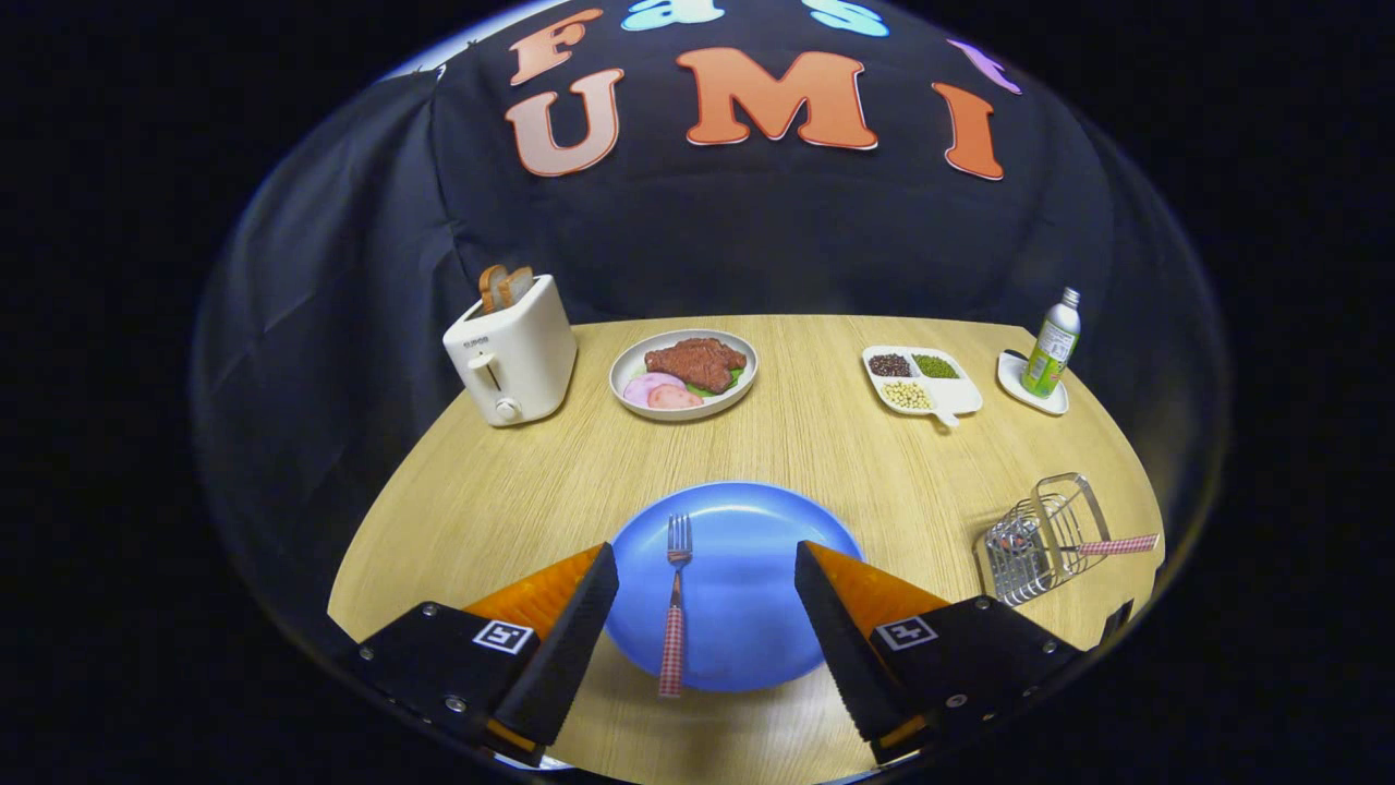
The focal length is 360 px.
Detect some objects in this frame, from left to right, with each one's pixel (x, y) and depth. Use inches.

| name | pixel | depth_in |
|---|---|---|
| bread slice | [492, 278] | 16.0 |
| bread slice | [512, 289] | 15.4 |
| white toaster | [516, 363] | 15.0 |
| white divided plate | [629, 364] | 20.1 |
| fork with checkered handle | [679, 542] | 10.9 |
| brown fried meat | [703, 363] | 18.4 |
| blue plate | [748, 626] | 8.3 |
| white divided plate | [959, 396] | 14.7 |

